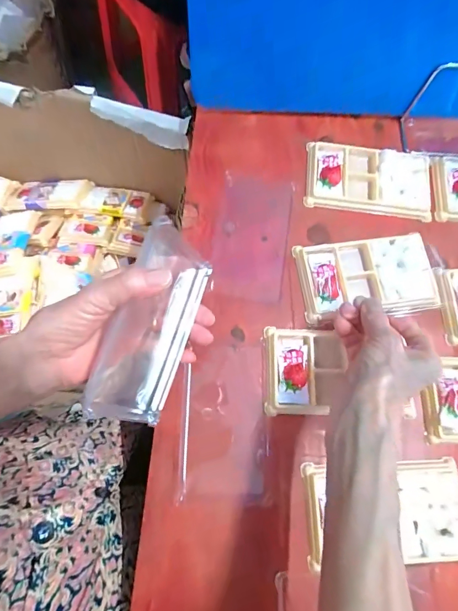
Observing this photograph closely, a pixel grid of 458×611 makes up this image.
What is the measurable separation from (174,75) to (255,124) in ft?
2.788

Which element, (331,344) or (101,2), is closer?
(331,344)

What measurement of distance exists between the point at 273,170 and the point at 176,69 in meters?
0.884

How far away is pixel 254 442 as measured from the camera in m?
0.324

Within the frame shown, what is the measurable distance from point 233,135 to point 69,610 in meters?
0.461

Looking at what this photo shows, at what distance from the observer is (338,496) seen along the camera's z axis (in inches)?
8.89

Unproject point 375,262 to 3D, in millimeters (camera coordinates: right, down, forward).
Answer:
(149, -44, 370)

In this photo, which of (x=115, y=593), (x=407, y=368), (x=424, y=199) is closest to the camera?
(x=407, y=368)

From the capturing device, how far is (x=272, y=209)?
390 mm

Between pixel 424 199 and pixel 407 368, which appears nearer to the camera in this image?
pixel 407 368

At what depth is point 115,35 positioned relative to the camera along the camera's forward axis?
3.288ft

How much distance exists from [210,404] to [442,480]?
0.211 metres

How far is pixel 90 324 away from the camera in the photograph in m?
0.236

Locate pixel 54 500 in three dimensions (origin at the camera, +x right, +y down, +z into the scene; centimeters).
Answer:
(-14.7, 16.4, 30.7)

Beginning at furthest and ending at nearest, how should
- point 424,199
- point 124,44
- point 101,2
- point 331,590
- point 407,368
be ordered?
point 124,44 > point 101,2 > point 424,199 > point 407,368 > point 331,590

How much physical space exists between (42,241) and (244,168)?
39.8 centimetres

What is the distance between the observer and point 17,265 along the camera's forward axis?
0.571 metres

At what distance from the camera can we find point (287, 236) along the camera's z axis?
0.383m

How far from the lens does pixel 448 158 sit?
0.412 m

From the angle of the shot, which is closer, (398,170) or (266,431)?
(266,431)

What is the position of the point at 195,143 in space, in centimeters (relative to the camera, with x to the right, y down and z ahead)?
(-3.8, -18.2, 41.0)

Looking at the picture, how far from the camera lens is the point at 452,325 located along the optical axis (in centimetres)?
35.9

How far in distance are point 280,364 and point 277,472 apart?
9.2 centimetres
